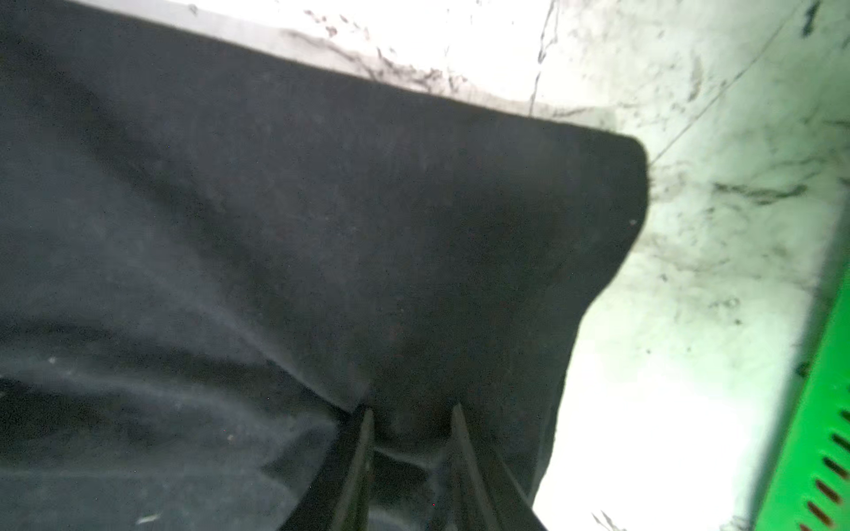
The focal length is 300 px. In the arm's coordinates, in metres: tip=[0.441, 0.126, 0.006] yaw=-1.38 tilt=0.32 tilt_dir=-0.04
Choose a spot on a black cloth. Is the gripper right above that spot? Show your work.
Black cloth: at (287, 242)
Going straight down, the gripper lands at: (416, 428)
Offset right in the picture: about -0.037 m
Offset up in the picture: about 0.056 m
Picture right, in the arm's axes = (cos(yaw), sin(yaw)) = (cos(-1.38), sin(-1.38)) = (0.190, -0.982)
Picture up, in the arm's axes = (-sin(yaw), cos(yaw)) = (0.982, 0.190)
Move = offset right * picture right + offset up * picture up = -0.037 * (0.190, -0.982) + 0.056 * (0.982, 0.190) = (0.048, 0.047) m
Goal = tip + move = (0.441, 0.126) + (0.048, 0.047) = (0.489, 0.173) m
Length of the move = sqrt(0.048^2 + 0.047^2) = 0.067 m
Lined up (within 0.02 m)? 0.067 >= 0.02, so no
